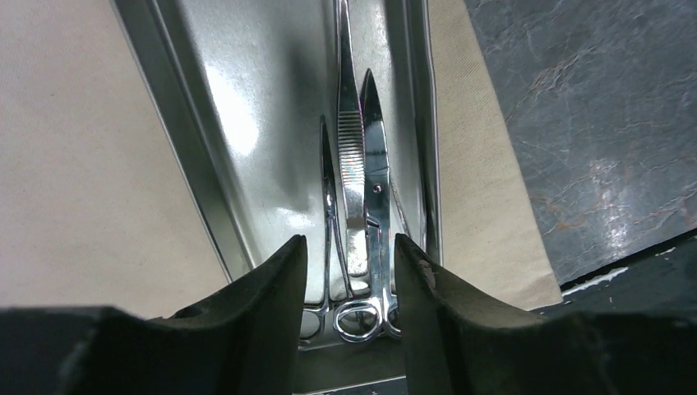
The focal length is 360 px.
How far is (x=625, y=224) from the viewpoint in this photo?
0.617 feet

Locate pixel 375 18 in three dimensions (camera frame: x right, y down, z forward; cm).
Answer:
(0.8, -6.6, 12.9)

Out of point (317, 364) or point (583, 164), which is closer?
point (583, 164)

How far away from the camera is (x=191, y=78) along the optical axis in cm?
13.3

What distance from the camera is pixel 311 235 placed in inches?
6.72

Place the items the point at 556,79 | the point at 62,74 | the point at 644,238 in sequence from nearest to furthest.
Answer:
the point at 62,74, the point at 556,79, the point at 644,238

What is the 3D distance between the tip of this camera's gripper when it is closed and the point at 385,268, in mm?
36

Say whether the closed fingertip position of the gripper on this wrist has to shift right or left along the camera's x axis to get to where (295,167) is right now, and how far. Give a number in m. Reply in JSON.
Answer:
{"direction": "left", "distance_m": 0.023}

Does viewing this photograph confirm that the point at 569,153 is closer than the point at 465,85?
No

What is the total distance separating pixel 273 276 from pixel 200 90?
82 mm

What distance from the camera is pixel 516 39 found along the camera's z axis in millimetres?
140

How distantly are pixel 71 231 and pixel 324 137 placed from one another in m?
0.121

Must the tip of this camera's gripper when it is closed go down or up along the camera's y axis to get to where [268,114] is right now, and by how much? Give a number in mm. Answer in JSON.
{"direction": "up", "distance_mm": 52}

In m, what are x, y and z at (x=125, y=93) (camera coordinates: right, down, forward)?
(-0.086, -0.040, 0.133)

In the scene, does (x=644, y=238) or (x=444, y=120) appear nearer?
(x=444, y=120)

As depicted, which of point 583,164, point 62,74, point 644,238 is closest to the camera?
point 62,74

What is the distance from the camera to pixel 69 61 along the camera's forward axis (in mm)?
126

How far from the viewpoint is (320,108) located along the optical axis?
0.469ft

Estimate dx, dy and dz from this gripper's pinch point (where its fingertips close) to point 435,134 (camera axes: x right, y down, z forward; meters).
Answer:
(0.036, -0.046, 0.002)

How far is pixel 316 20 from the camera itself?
0.128m

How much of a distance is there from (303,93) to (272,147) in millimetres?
26

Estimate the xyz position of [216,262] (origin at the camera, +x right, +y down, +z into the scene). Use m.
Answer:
(-0.067, 0.031, 0.171)

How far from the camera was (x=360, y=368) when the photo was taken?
0.192 meters

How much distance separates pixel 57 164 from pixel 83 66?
0.043 m

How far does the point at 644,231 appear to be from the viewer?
7.55 inches

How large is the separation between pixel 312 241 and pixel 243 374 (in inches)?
4.36

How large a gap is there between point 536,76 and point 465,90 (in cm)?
3.2
